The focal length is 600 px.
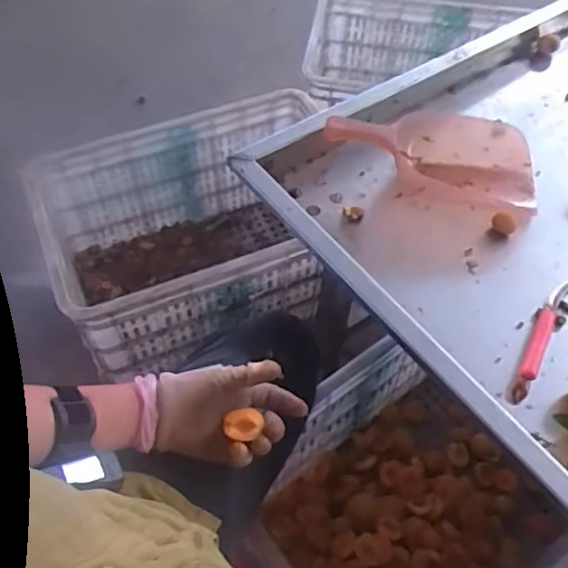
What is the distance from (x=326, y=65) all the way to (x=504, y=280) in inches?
39.86

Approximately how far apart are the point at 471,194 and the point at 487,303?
17.3cm

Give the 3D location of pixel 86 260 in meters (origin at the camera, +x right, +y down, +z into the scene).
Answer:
(-0.403, -0.049, 1.230)

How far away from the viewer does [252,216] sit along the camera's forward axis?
1.36m

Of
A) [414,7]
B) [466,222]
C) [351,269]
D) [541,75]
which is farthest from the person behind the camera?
[414,7]

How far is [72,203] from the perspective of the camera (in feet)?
3.74

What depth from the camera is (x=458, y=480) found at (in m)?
0.96

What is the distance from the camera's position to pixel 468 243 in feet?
2.63

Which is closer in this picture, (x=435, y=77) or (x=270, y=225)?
(x=435, y=77)

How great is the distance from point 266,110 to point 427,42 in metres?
0.54

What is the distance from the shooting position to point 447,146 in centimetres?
87.8

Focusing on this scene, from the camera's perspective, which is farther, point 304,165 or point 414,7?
point 414,7

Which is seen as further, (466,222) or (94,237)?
(94,237)

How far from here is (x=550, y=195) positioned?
848 millimetres

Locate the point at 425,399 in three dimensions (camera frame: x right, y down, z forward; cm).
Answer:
(25.8, 21.0, 110.0)

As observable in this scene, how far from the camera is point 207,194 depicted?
1289mm

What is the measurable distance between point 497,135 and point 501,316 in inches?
12.73

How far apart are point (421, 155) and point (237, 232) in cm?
54.2

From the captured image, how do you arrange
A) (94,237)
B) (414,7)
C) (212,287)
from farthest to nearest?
(414,7), (94,237), (212,287)

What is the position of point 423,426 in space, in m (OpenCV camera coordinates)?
(0.241, 0.246, 1.042)

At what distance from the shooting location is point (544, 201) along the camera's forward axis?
0.84m

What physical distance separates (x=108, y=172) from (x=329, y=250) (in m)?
0.59

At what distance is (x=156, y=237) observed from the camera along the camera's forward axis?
1263 mm
